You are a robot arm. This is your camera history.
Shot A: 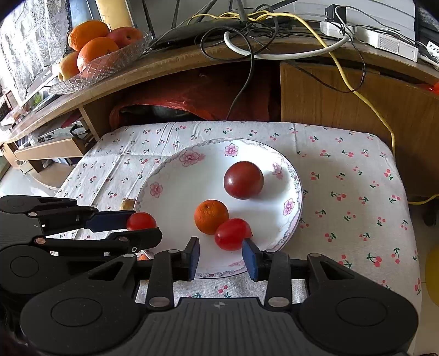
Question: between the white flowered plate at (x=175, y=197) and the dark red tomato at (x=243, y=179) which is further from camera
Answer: white flowered plate

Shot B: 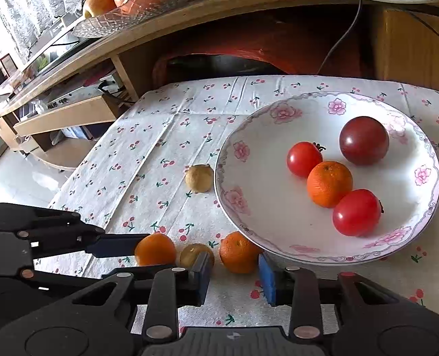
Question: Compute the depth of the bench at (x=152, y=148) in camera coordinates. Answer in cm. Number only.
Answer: 31.0

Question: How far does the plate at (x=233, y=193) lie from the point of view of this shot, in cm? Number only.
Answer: 19.3

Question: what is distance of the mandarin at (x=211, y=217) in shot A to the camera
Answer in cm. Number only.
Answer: 19.2

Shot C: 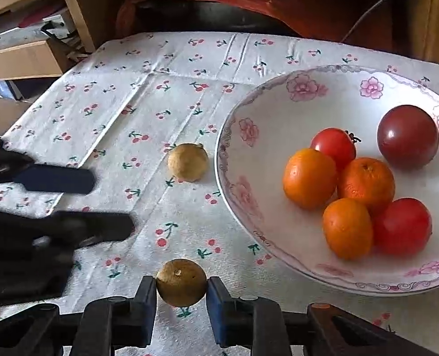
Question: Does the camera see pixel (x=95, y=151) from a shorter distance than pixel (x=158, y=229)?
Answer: no

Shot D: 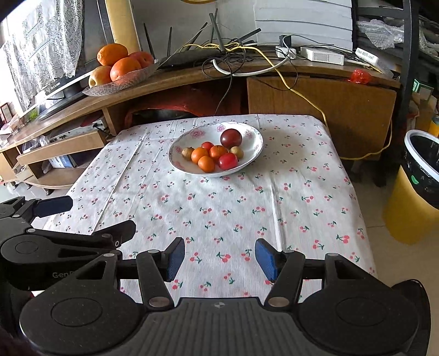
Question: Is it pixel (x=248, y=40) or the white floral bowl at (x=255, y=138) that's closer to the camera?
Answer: white floral bowl at (x=255, y=138)

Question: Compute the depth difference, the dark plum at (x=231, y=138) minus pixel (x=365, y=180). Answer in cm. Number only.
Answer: -25.1

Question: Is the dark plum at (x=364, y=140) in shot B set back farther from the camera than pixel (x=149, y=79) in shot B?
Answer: no

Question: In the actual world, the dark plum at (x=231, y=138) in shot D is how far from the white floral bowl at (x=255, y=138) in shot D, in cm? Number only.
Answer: 4.8

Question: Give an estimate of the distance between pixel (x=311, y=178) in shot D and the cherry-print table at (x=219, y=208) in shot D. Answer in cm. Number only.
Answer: 15.9

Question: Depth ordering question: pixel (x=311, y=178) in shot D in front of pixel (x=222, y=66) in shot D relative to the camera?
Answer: yes

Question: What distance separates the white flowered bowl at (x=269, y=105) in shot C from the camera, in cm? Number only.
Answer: 23.3

